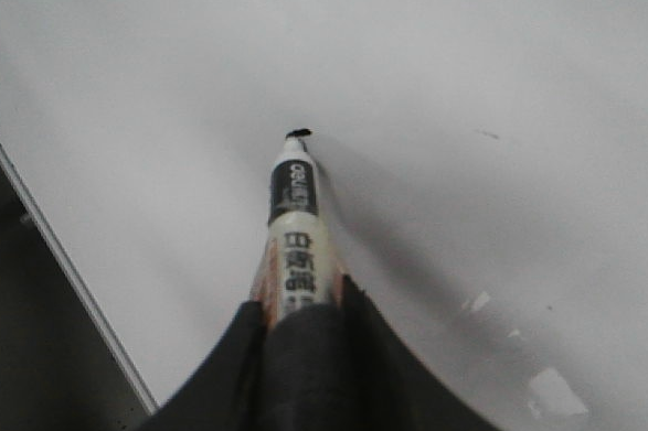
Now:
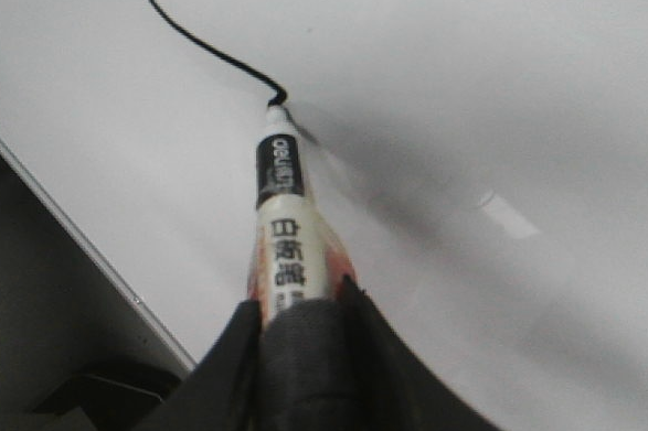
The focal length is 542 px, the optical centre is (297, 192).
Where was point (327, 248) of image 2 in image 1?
moved
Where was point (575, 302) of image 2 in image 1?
out of view
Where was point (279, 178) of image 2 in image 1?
moved
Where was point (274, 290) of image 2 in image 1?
moved
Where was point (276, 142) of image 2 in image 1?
moved
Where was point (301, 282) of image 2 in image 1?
moved
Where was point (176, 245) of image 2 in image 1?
hidden
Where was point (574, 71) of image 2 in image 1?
out of view
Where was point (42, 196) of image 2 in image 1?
[102, 327]
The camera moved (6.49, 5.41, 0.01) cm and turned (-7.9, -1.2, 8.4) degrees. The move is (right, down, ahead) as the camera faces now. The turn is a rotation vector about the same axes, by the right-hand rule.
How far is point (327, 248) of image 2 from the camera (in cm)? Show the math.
In image 1: it moved, so can't triangulate
Estimated depth: about 12.1 cm
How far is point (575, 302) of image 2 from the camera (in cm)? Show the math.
In image 1: out of view, so can't triangulate
Estimated depth: about 17.0 cm
